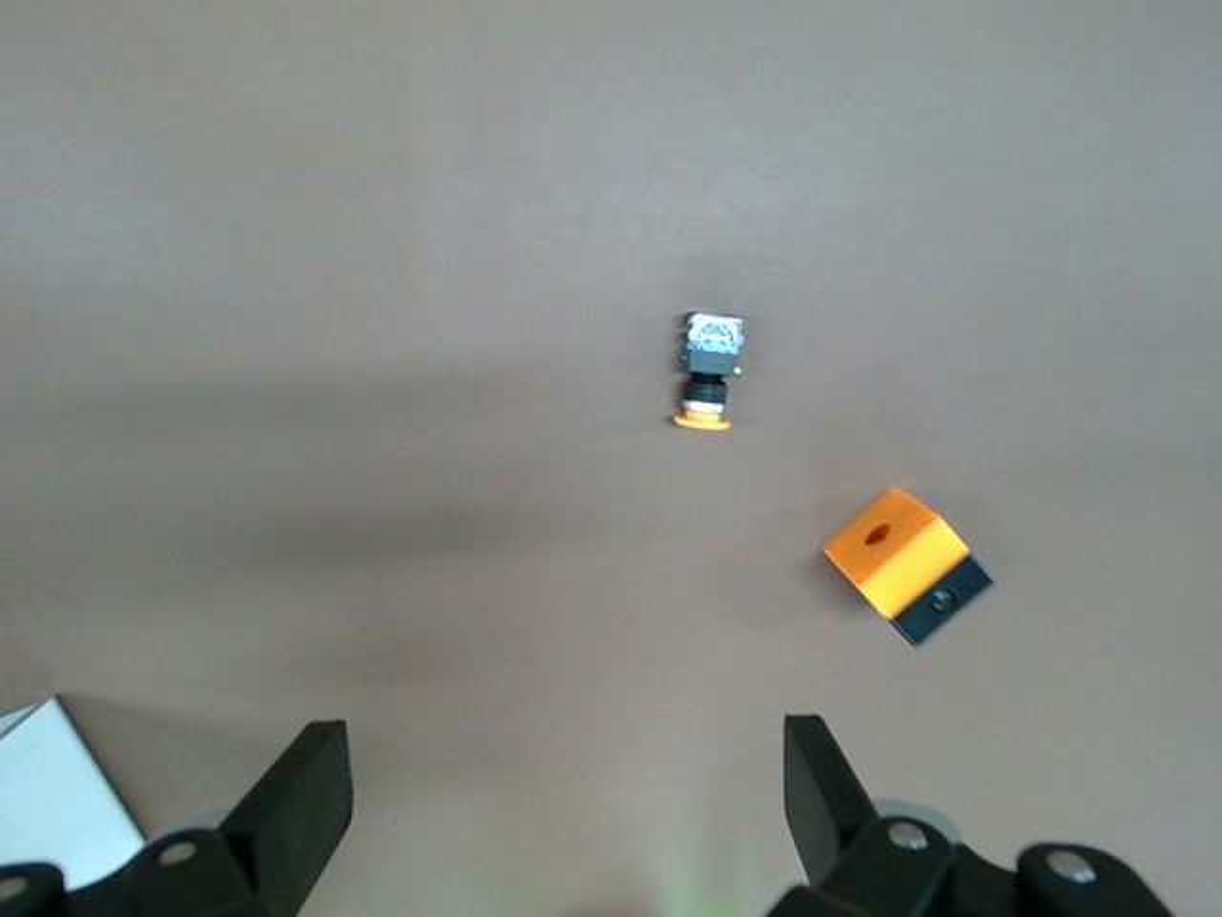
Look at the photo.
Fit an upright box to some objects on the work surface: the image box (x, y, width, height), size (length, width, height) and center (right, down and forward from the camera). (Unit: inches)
orange and black block: [823, 487, 170, 159]; [2.9, 2.9, 2.8]; [8.1, 2.8, 20.7] in
orange and black block: [674, 311, 69, 121]; [3.1, 1.5, 1.0]; [2.6, -2.4, 20.0] in

